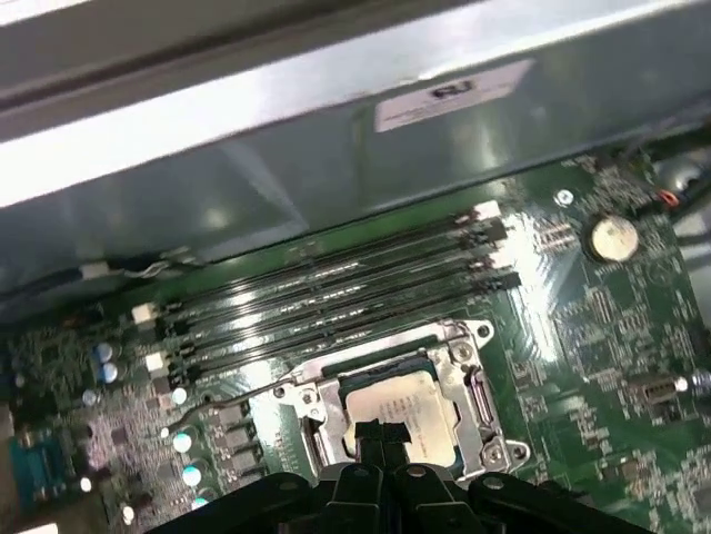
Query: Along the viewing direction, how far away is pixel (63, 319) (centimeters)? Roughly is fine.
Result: 20 cm
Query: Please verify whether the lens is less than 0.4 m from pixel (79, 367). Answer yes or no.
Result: Yes
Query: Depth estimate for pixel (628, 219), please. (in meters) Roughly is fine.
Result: 0.19 m
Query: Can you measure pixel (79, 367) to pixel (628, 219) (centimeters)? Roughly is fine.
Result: 26 cm
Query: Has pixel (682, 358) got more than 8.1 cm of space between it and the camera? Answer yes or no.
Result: Yes
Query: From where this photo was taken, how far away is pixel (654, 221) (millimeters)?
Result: 197 mm
